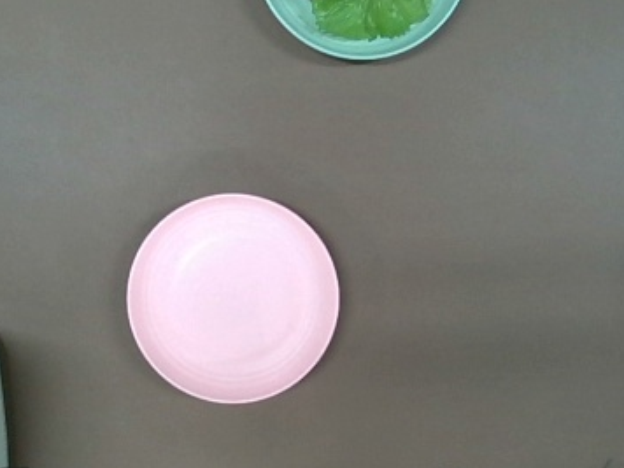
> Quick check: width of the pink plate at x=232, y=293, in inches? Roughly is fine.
8
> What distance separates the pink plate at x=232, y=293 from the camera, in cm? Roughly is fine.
66
